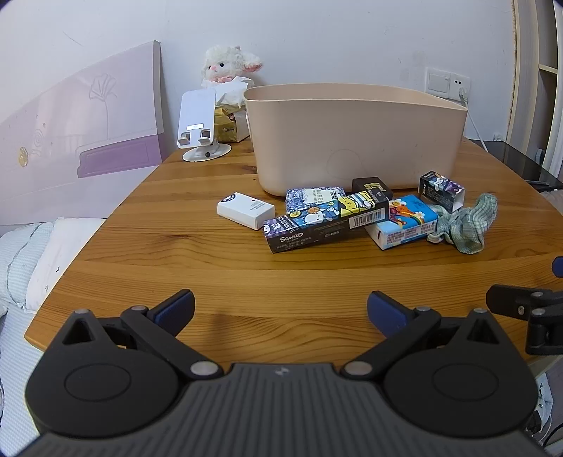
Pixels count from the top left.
The distance of the small purple carton seen at <441, 190> from the white box seen at <245, 210> is about 213 mm.
The distance of pixel <321, 258> from the crumpled green cloth seen at <464, 223> is about 144 mm.
The distance of the long dark Sanrio box seen at <325, 223> from the blue tissue pack seen at <403, 221> is about 75 mm.
The distance of the beige plastic bin seen at <355, 137> from the wooden table seen at <246, 274> is about 178 mm.
The distance of the white phone stand seen at <198, 123> from pixel <280, 231> is about 306 mm.
The distance of pixel <183, 201> from pixel <405, 153> is about 286 mm.
The wooden table seen at <246, 274> appears at a camera distance of 215 mm.
The distance between the lens and pixel <280, 231> is 223 mm.
